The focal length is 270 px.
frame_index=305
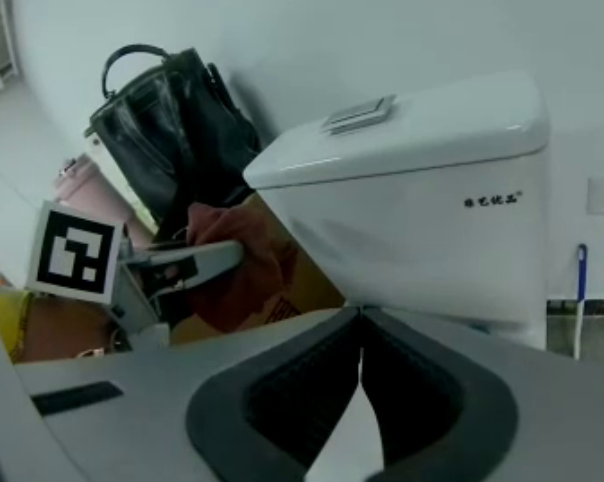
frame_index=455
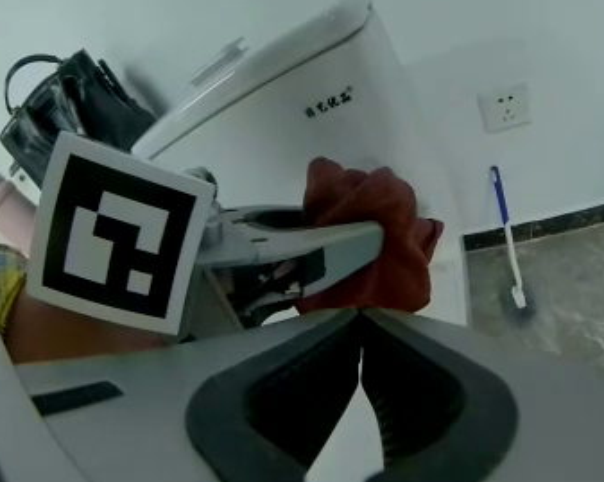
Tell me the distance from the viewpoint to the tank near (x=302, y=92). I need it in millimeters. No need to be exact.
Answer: 199 millimetres
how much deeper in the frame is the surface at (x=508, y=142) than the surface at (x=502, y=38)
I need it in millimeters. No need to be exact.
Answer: 136 millimetres
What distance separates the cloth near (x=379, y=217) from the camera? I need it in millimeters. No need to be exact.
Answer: 184 millimetres
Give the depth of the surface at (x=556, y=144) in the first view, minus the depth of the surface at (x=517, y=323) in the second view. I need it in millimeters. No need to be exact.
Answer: -262 millimetres
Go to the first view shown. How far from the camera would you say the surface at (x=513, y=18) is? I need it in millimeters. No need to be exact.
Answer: 180 millimetres
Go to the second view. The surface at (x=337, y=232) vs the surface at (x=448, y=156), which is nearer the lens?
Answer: the surface at (x=337, y=232)
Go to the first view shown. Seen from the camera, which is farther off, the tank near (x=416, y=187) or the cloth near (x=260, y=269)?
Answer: the cloth
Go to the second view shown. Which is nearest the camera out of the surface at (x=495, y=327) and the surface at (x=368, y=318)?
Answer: the surface at (x=368, y=318)
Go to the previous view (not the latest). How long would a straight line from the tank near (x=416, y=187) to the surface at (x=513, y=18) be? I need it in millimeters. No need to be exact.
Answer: 253 millimetres
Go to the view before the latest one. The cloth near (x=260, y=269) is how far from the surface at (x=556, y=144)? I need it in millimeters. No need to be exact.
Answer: 434 millimetres
